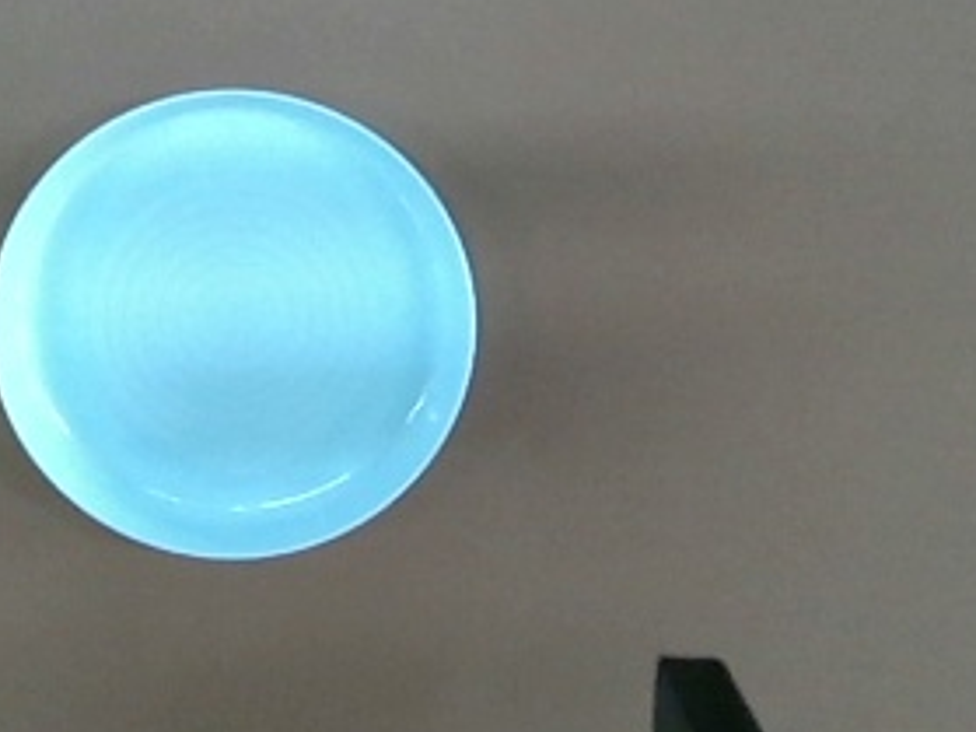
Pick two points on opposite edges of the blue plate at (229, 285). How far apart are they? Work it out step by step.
Real size: about 18.3 cm
Edge pixels: (232, 92), (232, 558)
Size in the image = 558 - 92 = 466 px
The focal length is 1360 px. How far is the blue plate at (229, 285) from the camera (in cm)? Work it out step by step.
Distance from the camera = focal length * real size / size in the image = 1360 * 18.3 / 466 = 53.4 cm
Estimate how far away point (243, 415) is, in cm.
54.0
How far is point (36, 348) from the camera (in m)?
0.52
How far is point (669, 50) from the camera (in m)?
0.53
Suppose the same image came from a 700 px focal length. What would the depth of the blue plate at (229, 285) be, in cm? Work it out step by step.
Distance from the camera = focal length * real size / size in the image = 700 * 18.3 / 466 = 27.5 cm
